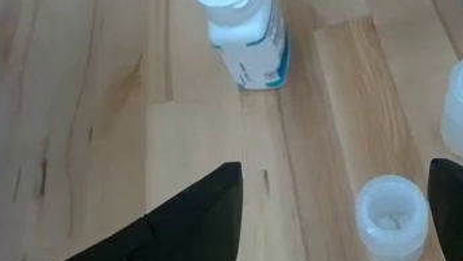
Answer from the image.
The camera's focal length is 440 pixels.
Are my finger tips less than 0.14 m off from the small bottle at (393, 218)? (yes/no)
=> yes
